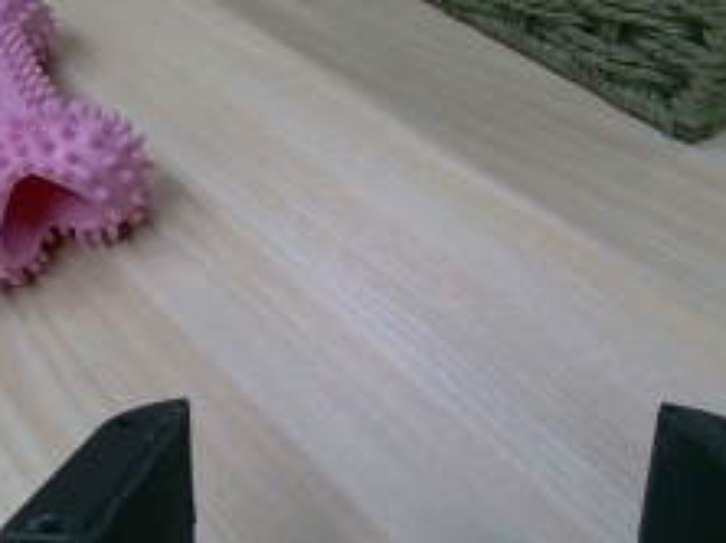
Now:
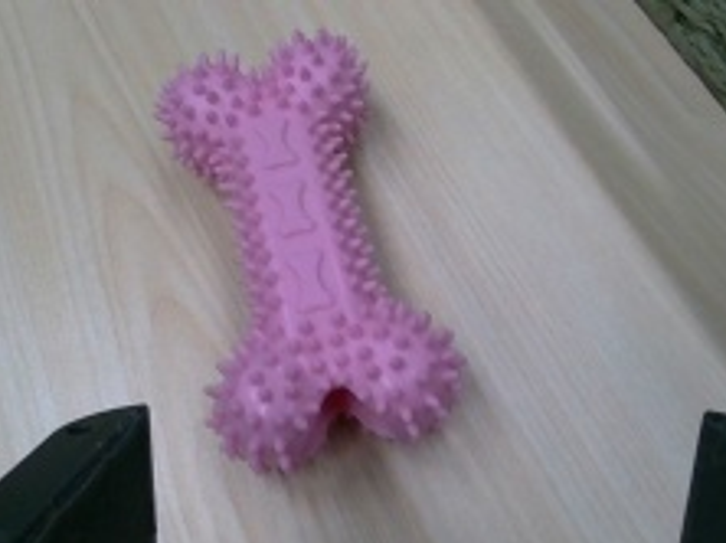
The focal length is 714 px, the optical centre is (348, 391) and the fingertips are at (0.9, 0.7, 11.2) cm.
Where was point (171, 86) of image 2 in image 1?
out of view
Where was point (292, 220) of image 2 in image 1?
out of view
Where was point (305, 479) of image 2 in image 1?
[33, 298]
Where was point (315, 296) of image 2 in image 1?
out of view
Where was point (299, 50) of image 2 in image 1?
out of view
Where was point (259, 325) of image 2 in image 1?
out of view
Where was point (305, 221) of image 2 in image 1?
out of view
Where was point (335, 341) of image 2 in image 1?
[13, 138]
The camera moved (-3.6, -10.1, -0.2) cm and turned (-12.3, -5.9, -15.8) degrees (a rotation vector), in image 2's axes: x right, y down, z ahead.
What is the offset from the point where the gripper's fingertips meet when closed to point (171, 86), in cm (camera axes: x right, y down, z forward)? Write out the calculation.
Match in image 1: out of view, so can't triangulate
Depth ≈ 19.0 cm
Right of the camera = (x − centre x) × depth / focal length = (171 − 348) × 19.0 / 714 = -4.7 cm
Down from the camera = (y − centre y) × depth / focal length = (86 − 391) × 19.0 / 714 = -8.1 cm
From the fingertips = (right, down, depth) − fingertips = (-4.7, -8.1, 19.0) − (0.9, 0.7, 11.2) = (-5.6, -8.8, 7.8) cm
Between the fingers? no
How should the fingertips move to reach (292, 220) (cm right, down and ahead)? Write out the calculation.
Match in image 1: out of view, so can't triangulate
Depth ≈ 17.0 cm
Right of the camera = (x − centre x) × depth / focal length = (292 − 348) × 17.0 / 714 = -1.3 cm
Down from the camera = (y − centre y) × depth / focal length = (220 − 391) × 17.0 / 714 = -4.1 cm
From the fingertips = (right, down, depth) − fingertips = (-1.3, -4.1, 17.0) − (0.9, 0.7, 11.2) = (-2.2, -4.8, 5.8) cm
Between the fingers? no
